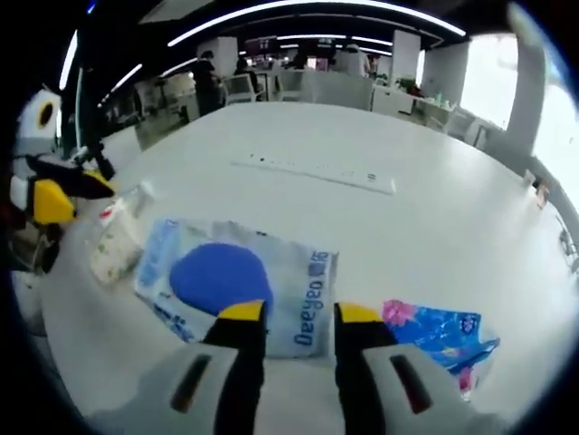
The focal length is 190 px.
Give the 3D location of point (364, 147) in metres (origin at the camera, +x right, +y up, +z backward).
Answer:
(0.150, 0.164, -0.387)

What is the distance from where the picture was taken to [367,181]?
290 millimetres

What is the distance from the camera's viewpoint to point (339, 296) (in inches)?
6.38

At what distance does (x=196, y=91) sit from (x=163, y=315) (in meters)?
3.68

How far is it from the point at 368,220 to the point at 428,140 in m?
0.49

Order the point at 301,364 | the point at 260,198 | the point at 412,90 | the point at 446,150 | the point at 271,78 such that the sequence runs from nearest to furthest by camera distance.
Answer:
1. the point at 301,364
2. the point at 260,198
3. the point at 446,150
4. the point at 412,90
5. the point at 271,78

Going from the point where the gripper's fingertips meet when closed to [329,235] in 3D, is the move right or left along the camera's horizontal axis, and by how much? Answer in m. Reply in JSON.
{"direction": "right", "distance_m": 0.025}

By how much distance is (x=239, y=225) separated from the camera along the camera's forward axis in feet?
0.67

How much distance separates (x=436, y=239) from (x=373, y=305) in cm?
13.6

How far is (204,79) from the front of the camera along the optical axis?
2322mm

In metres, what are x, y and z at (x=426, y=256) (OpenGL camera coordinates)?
(0.154, -0.044, -0.186)

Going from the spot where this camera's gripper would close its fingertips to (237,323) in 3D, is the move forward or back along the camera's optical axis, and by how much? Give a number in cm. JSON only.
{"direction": "back", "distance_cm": 5.0}

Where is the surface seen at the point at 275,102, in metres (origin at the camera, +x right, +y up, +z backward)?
(-0.103, 0.547, -0.762)

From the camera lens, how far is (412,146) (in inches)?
16.54

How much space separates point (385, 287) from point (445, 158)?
0.47 m

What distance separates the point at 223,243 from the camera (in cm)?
19.1

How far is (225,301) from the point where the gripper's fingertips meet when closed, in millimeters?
79

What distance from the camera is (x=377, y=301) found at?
0.16 metres

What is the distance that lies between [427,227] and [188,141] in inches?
23.93

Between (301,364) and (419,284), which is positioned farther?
(419,284)

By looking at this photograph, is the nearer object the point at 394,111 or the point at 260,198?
the point at 260,198

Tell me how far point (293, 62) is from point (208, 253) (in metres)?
2.91

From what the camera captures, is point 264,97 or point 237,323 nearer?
point 237,323

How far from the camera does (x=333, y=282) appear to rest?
14.9 cm

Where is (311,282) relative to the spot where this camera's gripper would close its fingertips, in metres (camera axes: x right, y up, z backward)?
(0.001, 0.002, -0.028)

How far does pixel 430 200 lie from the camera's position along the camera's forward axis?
0.845ft

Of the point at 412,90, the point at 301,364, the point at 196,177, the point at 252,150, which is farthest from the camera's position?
the point at 412,90
